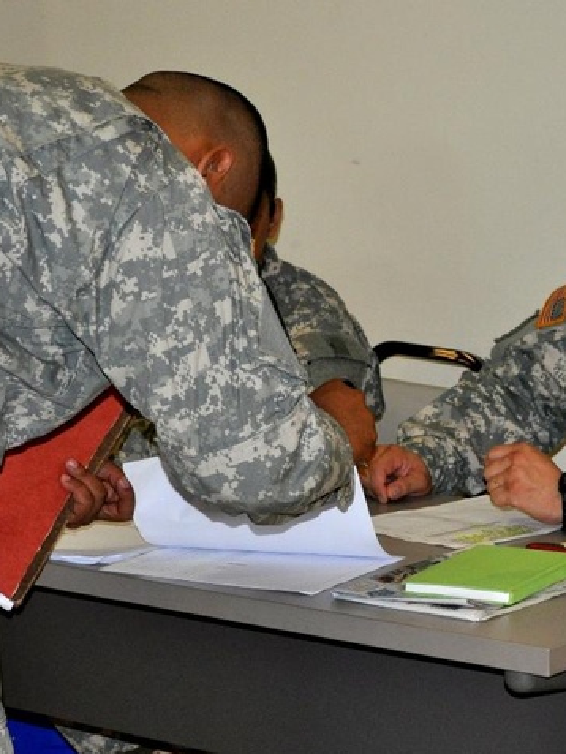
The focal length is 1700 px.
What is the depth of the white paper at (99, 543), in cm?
234.8
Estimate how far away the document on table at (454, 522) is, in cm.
247.9
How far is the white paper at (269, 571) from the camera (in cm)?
217.2
